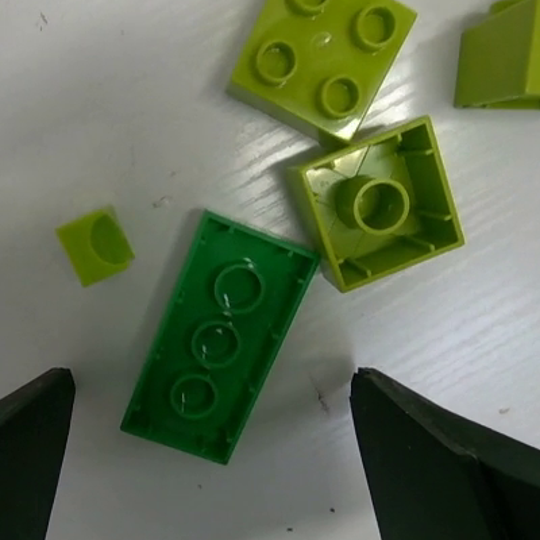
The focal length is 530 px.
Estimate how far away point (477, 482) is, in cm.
7.9
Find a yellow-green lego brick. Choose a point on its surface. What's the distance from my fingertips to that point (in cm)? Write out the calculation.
Where the fingertips would meet: pixel (210, 379), depth ≈ 14.9 cm
Yellow-green lego brick: pixel (326, 39), depth ≈ 11.6 cm
Forward = object depth - fingertip depth = 11.6 - 14.9 = -3.3 cm
Right of the fingertips ≈ 2.6 cm
Down from the fingertips ≈ -7.9 cm
Distance = √(forward² + right² + down²) = √((-3.3)² + 2.6² + (-7.9)²) = 8.9 cm
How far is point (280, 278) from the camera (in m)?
0.141
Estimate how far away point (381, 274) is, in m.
0.127
